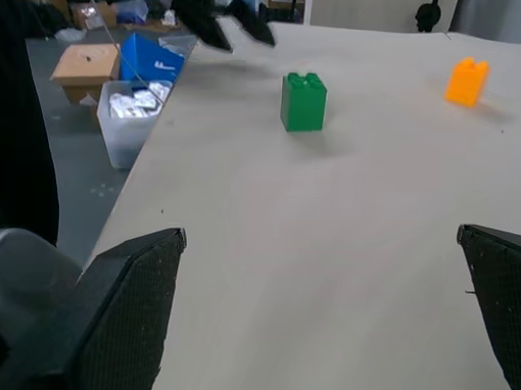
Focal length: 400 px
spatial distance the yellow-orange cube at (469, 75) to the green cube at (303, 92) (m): 0.201
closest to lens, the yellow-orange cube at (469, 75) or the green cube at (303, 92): green cube
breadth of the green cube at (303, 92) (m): 0.036
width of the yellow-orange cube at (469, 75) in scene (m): 0.034
